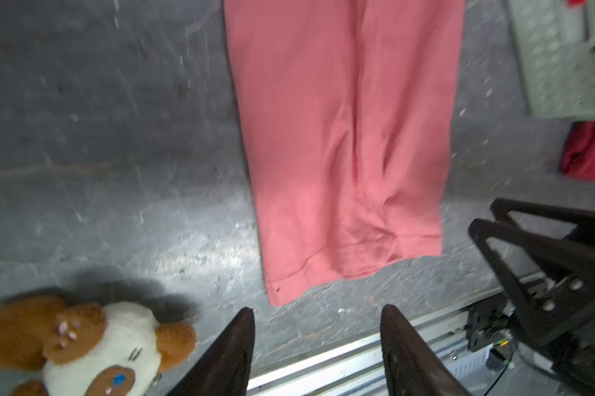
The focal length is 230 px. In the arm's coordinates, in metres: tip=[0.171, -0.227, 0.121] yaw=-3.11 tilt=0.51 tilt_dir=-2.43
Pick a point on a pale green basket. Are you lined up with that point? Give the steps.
Pale green basket: pixel (584, 75)
Going straight down, the gripper lands at: (267, 241)
Offset right in the image ~ 0.339 m
Offset up in the image ~ 0.141 m
Image right, in the arm's axes = (cos(yaw), sin(yaw)) = (cos(-3.11), sin(-3.11)) = (-1.000, -0.032)
Image up, in the arm's axes = (-sin(yaw), cos(yaw)) = (0.032, -1.000)
Move = offset right * image right + offset up * image up = 0.339 * (-1.000, -0.032) + 0.141 * (0.032, -1.000) = (-0.334, -0.152) m
Target = tip + move = (0.171, -0.227) + (-0.334, -0.152) = (-0.163, -0.379) m
Length of the move = sqrt((-0.334)**2 + (-0.152)**2) = 0.367 m
Lined up (within 0.02 m)? 0.367 >= 0.02, so no
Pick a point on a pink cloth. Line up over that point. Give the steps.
Pink cloth: pixel (345, 67)
Going straight down, the gripper lands at: (267, 241)
Offset right in the image ~ 0.070 m
Offset up in the image ~ 0.132 m
Image right, in the arm's axes = (cos(yaw), sin(yaw)) = (cos(-3.11), sin(-3.11)) = (-1.000, -0.032)
Image up, in the arm's axes = (-sin(yaw), cos(yaw)) = (0.032, -1.000)
Move = offset right * image right + offset up * image up = 0.070 * (-1.000, -0.032) + 0.132 * (0.032, -1.000) = (-0.066, -0.134) m
Target = tip + move = (0.171, -0.227) + (-0.066, -0.134) = (0.105, -0.361) m
Length of the move = sqrt((-0.066)**2 + (-0.134)**2) = 0.149 m
Lined up before moving (within 0.02 m)? 0.149 >= 0.02, so no
